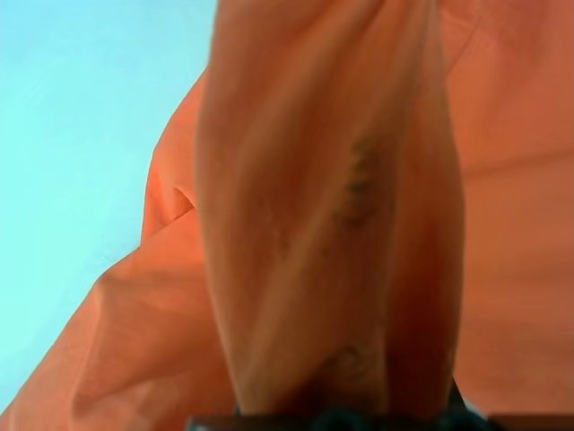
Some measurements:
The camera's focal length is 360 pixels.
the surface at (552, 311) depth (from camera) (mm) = 120
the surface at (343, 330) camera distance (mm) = 75
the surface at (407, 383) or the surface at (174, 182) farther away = surface at (174, 182)
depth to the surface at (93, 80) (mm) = 195
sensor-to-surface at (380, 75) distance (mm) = 108
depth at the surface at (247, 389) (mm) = 74
